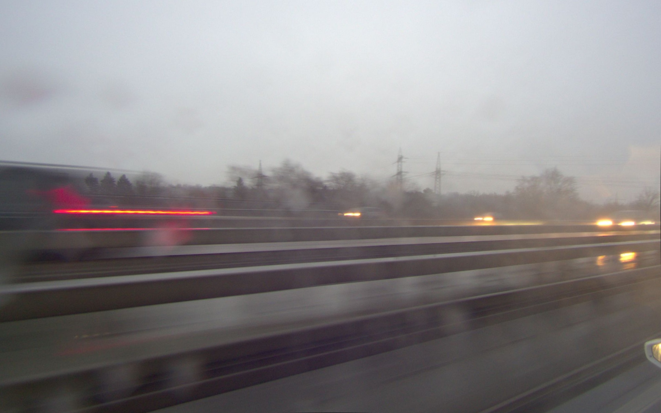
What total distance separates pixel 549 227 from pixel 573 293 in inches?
125

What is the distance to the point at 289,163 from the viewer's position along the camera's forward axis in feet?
139

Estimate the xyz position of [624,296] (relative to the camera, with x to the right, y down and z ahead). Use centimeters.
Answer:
(476, 138, 554)

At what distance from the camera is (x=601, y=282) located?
176 inches

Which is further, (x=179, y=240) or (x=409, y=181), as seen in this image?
(x=409, y=181)

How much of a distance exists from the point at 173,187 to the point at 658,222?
13.0 metres

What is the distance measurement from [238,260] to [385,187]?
1623 inches

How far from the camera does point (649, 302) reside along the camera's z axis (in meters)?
5.22

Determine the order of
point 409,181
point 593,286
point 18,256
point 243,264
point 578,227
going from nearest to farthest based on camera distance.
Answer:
point 18,256
point 243,264
point 593,286
point 578,227
point 409,181

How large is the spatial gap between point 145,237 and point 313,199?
1406 inches

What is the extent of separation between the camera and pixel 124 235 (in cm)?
305

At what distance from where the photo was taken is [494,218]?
592 centimetres

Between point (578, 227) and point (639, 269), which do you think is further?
point (578, 227)

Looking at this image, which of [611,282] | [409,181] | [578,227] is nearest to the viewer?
[611,282]

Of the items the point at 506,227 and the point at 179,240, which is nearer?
the point at 179,240

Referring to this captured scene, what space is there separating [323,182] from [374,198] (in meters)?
7.71

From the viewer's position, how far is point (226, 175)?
5.75 meters

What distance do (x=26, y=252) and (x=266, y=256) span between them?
221 centimetres

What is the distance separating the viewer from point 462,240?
617 centimetres

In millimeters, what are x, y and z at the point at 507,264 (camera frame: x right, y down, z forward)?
(1958, 599, 3796)

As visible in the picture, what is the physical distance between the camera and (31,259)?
2981 millimetres

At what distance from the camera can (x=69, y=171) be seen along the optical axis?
4.72m

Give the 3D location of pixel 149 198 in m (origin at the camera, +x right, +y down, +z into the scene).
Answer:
(-1.70, -0.10, 3.14)
